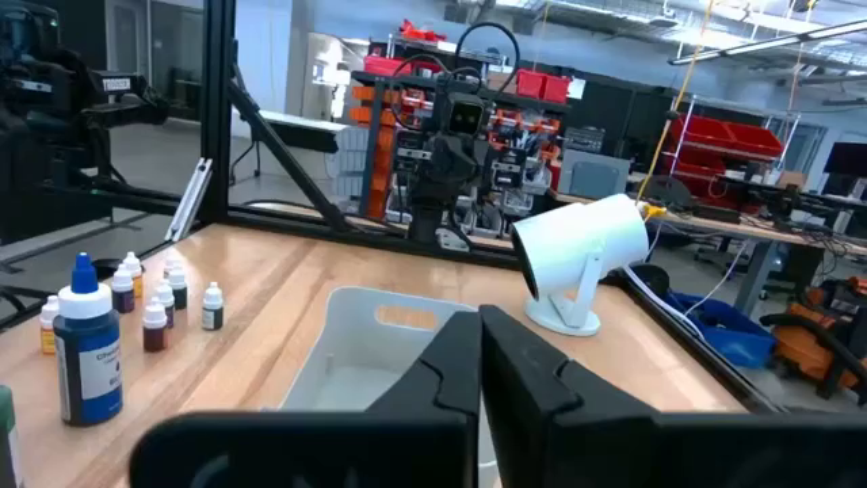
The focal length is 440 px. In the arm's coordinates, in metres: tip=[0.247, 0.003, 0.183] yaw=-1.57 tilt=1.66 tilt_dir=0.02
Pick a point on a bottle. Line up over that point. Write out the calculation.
Bottle: at (88, 320)
Spot straight below the gripper: below the picture
Offset right in the picture ≈ -0.220 m
Offset up in the picture ≈ 0.157 m
Picture right, in the arm's axes = (cos(yaw), sin(yaw)) = (cos(-1.57), sin(-1.57)) = (0.001, -1.000)
Picture up, in the arm's axes = (-sin(yaw), cos(yaw)) = (1.000, 0.001)
Move = offset right * picture right + offset up * picture up = -0.220 * (0.001, -1.000) + 0.157 * (1.000, 0.001) = (0.157, 0.220) m
Goal = tip + move = (0.247, 0.003) + (0.157, 0.220) = (0.404, 0.223) m
Length of the move = sqrt(0.157^2 + 0.220^2) = 0.270 m
Lined up already (within 0.02 m)? 0.270 >= 0.02, so no
